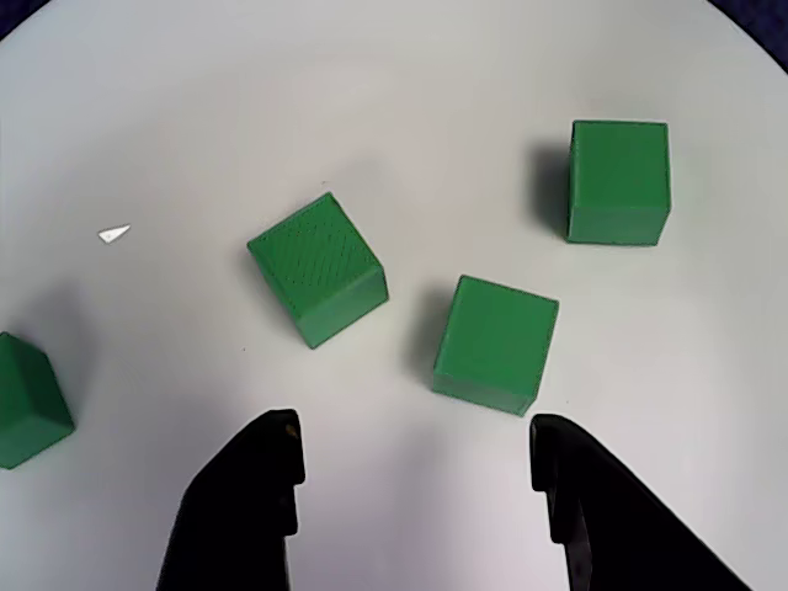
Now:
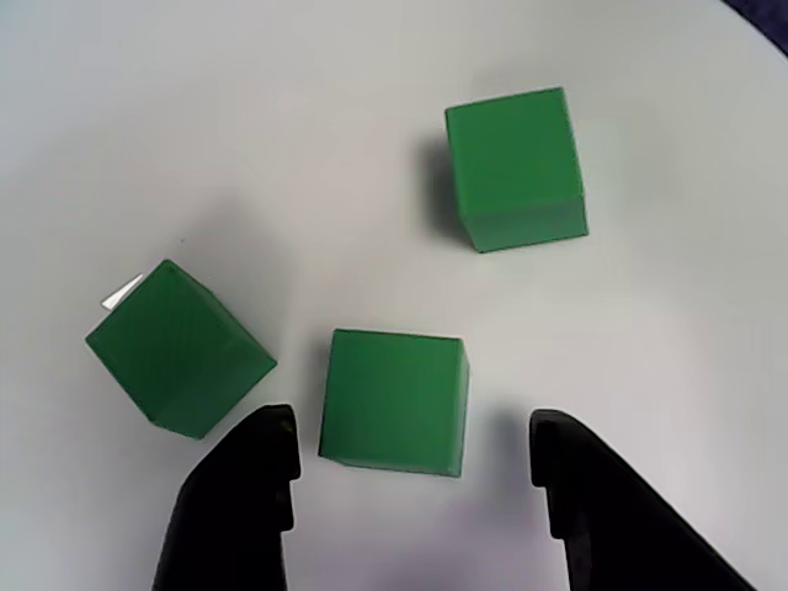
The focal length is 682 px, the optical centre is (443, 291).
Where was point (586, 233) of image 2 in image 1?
[655, 244]
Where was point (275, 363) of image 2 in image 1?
[387, 299]
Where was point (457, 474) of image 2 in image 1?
[532, 411]
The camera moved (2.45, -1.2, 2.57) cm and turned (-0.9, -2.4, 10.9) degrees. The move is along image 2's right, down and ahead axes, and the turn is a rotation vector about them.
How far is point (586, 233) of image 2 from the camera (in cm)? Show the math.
Match in image 1: (655, 244)
Lens distortion: too large to triangulate
Depth by eye ~ 11.8 cm
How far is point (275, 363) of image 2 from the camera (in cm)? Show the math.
Match in image 1: (387, 299)
Lens distortion: small
With the camera's turn undone = (387, 299) rotated by (0.9, 2.4, -10.9) degrees = (417, 296)
Parallax in x = 417 - 275 = 142 px
Pixels from centre = 417 - 443 = -26 px
Depth = (focal length * move right - pixels from centre * move ahead) / parallax = (682 * 2.45 - (-26) * 2.57) / 142 = (1670.9 - (-66.82)) / 142 = 1737.72 / 142 = 12.2 cm
